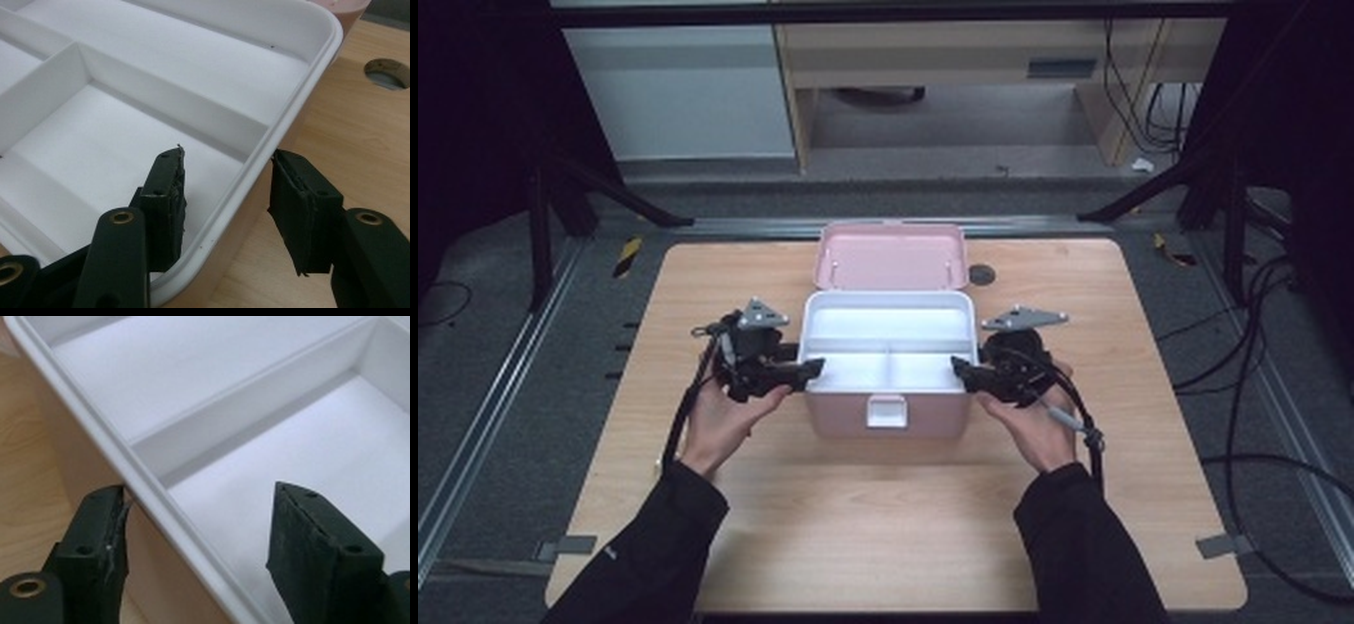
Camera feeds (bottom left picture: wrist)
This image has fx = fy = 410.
distance from camera to the white tray seen at [248, 389]: 14.8 centimeters
lens-to-spot at [251, 609] distance: 7.6 centimeters
the spot at [219, 489] depth value: 14.3 centimeters
the spot at [163, 373] z distance from camera: 16.2 centimeters
3D distance between the spot at [268, 394] and the white tray seen at [248, 389]: 1.5 centimeters
the spot at [75, 358] depth from viewpoint: 15.8 centimeters
